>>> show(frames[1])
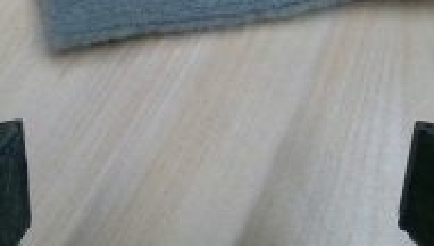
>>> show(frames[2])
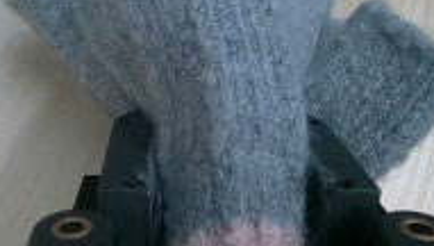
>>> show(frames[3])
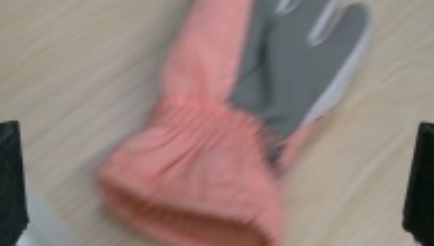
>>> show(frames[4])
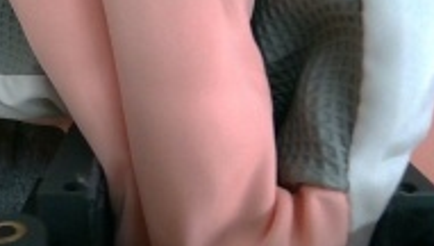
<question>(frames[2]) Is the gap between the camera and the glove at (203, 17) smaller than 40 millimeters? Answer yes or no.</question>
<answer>no</answer>
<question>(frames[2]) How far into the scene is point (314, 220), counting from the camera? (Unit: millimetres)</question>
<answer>approx. 82 millimeters</answer>
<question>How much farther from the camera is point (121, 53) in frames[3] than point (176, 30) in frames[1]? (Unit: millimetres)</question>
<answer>160 millimeters</answer>
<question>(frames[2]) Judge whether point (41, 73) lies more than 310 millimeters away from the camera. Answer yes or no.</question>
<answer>no</answer>
